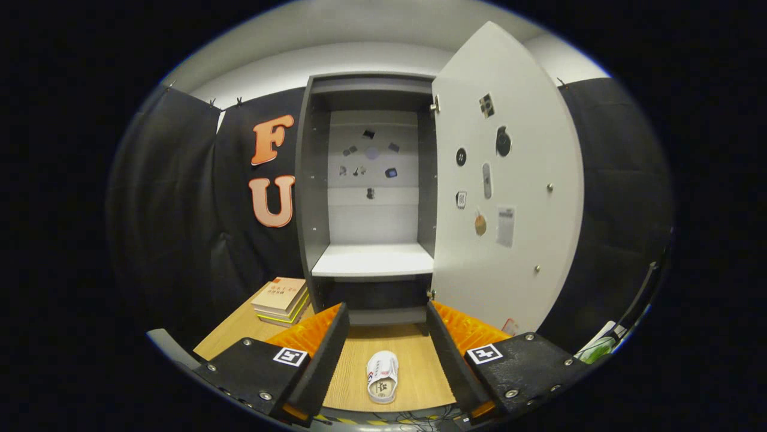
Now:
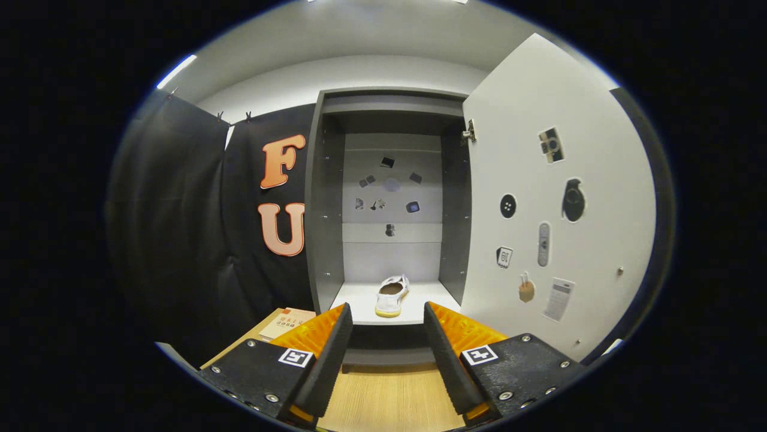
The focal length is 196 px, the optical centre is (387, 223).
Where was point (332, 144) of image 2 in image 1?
[319, 121]
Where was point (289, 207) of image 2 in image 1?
[278, 180]
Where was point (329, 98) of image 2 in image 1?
[318, 82]
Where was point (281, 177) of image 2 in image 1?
[271, 153]
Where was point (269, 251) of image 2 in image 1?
[260, 224]
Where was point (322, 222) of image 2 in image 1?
[311, 183]
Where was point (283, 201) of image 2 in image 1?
[272, 175]
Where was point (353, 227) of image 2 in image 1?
[337, 191]
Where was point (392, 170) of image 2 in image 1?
[372, 141]
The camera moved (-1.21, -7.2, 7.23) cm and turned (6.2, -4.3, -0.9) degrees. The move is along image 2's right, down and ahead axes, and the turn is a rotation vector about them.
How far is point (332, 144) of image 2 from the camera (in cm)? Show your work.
In image 1: (319, 121)
Lens distortion: too large to triangulate
Depth: about 50.5 cm
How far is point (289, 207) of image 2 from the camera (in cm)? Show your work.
In image 1: (278, 180)
Lens distortion: too large to triangulate
Depth: about 90.0 cm
